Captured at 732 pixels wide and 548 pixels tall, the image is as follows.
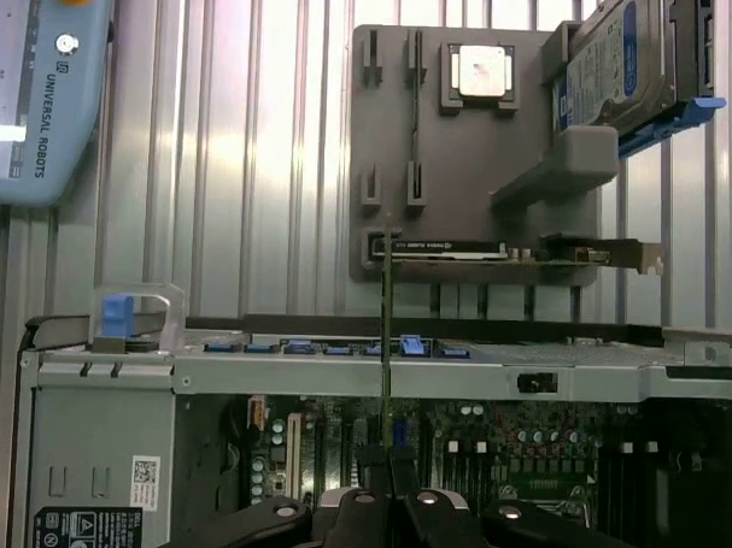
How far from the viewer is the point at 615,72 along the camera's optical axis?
0.306 meters

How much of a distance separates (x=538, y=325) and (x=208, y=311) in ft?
0.883

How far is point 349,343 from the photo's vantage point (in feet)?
1.227

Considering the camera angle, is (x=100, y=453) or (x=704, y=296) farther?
(x=704, y=296)

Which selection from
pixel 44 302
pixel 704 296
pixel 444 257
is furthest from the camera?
pixel 704 296

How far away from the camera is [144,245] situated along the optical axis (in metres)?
0.389

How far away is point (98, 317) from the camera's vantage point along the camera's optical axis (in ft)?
0.782

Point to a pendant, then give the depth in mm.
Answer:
(24, 98), 357 mm

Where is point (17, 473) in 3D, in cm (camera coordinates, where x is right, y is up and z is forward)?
(-16.2, -9.3, 21.5)

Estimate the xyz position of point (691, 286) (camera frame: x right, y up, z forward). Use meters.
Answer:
(0.281, -0.010, 0.408)

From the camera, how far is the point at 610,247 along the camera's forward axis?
315mm

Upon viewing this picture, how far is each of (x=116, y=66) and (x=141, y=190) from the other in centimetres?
10.8

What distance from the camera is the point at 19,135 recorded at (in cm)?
35.6

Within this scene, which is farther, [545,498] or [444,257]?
[545,498]

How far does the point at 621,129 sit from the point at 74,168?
15.38 inches

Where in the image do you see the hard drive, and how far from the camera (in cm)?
(628, 62), 29.2 cm

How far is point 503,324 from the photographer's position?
38.3cm

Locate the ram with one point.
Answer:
(388, 351)

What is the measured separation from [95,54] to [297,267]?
22.2cm

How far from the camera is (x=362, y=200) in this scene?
0.369 meters
